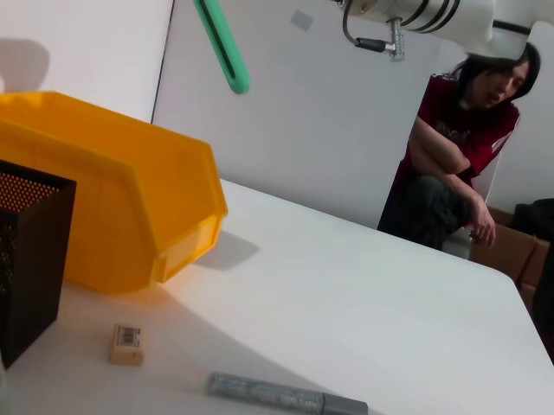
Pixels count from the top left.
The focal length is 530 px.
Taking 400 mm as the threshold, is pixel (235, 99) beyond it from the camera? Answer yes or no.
yes

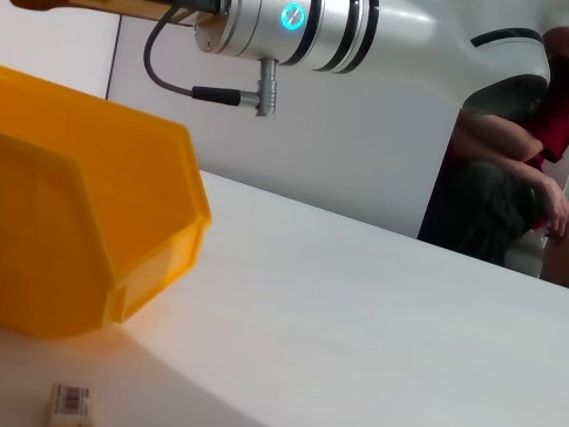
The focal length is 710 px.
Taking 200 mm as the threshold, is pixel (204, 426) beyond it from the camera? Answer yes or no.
yes

